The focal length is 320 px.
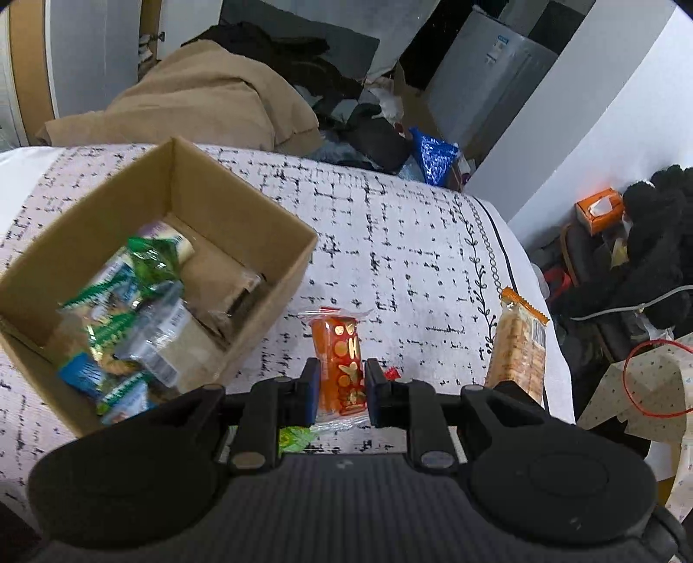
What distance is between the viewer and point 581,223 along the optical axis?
28.76 inches

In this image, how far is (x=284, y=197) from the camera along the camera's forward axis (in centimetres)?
35.4

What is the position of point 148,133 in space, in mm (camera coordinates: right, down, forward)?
(-318, -253, 412)

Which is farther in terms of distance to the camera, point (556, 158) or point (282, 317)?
point (556, 158)

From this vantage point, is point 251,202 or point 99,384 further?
point 251,202

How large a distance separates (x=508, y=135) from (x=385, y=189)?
0.64 metres

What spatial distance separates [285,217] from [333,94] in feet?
3.94

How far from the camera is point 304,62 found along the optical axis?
1121 millimetres

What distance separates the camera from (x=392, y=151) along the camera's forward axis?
1.18 meters

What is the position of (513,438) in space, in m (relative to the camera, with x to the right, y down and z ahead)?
(0.039, 0.035, 0.061)

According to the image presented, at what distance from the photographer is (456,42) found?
1081mm

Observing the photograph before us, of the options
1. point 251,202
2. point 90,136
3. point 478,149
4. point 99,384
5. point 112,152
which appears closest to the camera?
point 99,384

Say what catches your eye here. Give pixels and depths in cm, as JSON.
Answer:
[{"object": "cardboard box", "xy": [243, 203], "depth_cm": 23.5}, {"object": "red snack pack", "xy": [341, 363], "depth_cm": 14.6}]

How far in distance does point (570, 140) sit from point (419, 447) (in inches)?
32.67

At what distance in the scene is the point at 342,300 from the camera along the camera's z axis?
0.31 m

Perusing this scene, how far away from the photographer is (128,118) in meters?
0.40

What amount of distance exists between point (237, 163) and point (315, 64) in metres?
1.09

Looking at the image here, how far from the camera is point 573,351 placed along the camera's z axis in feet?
2.21
